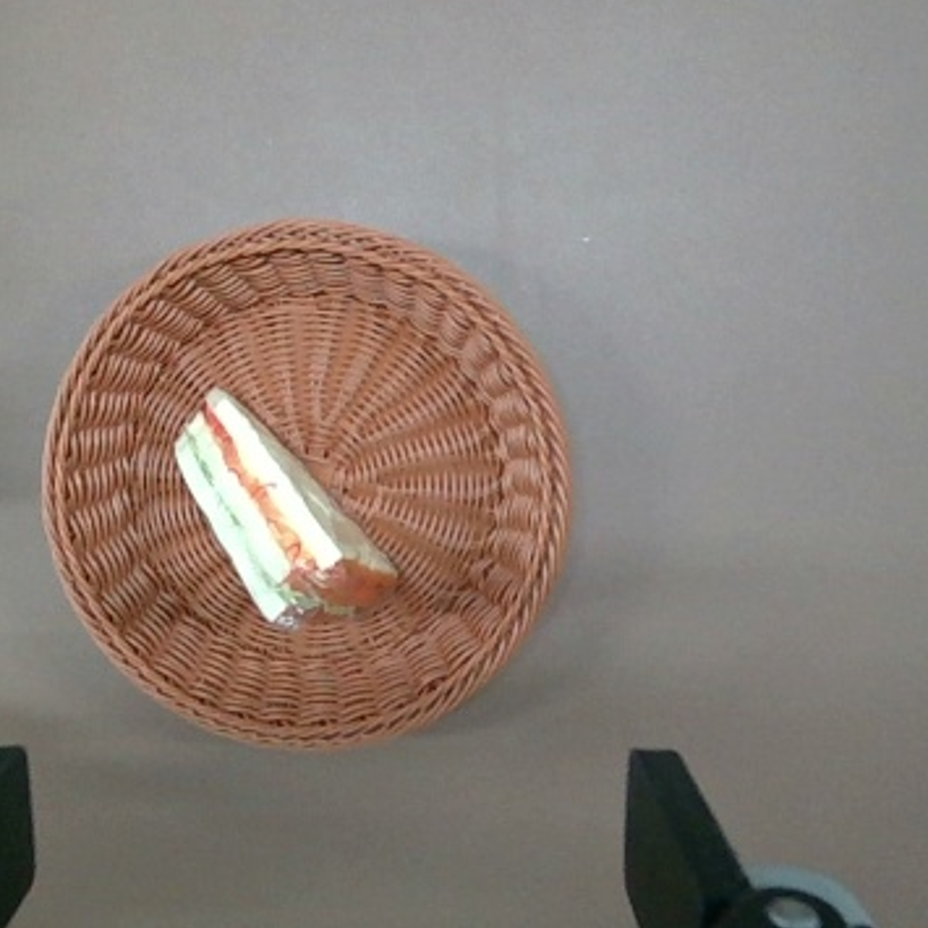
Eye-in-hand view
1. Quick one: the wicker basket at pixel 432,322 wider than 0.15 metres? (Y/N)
Y
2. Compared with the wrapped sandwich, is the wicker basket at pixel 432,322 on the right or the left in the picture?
Right
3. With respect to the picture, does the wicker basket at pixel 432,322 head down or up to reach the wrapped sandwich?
Down
